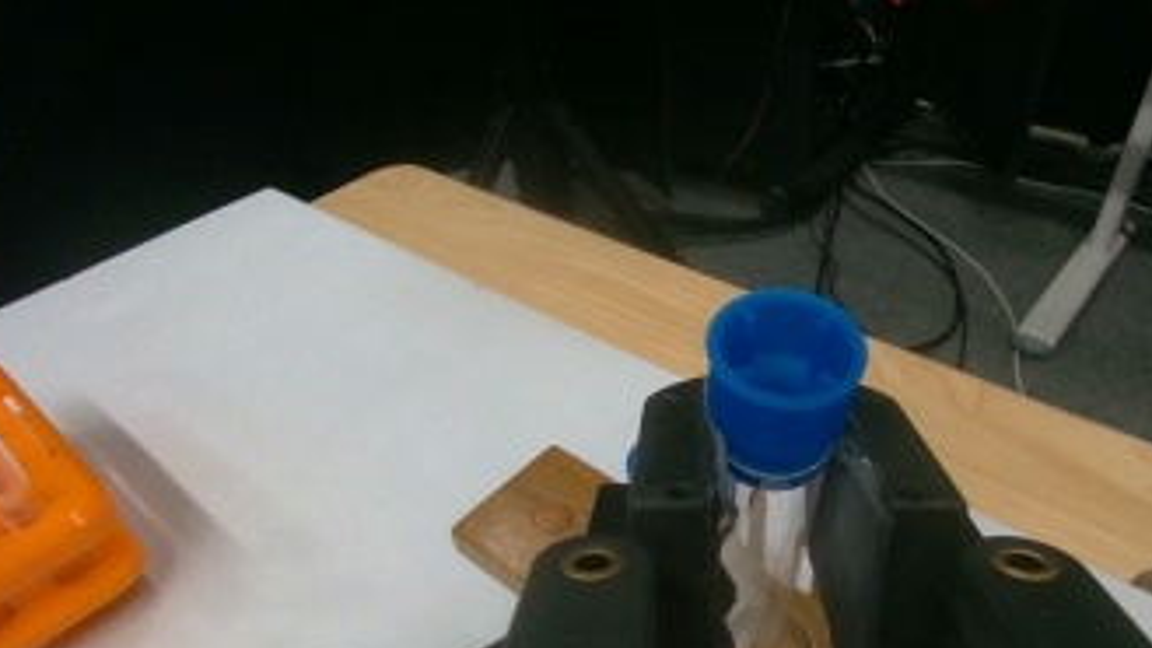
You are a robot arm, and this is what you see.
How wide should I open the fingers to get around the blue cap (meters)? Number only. 0.013
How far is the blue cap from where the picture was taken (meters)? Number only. 0.073
